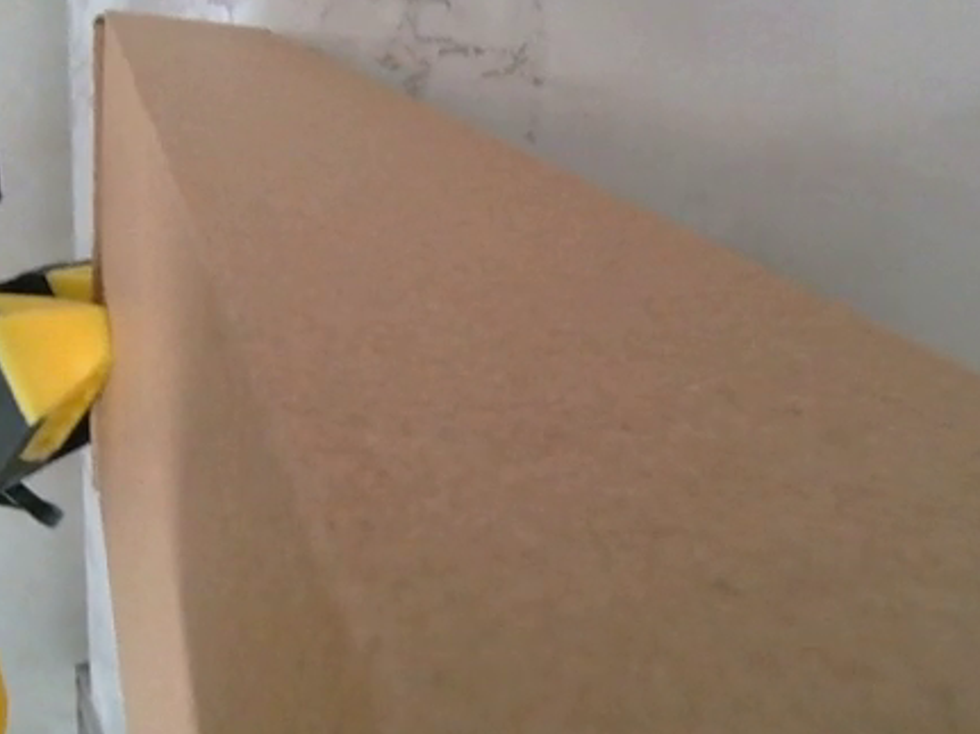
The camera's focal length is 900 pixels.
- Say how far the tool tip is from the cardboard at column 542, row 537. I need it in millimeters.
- 44 mm
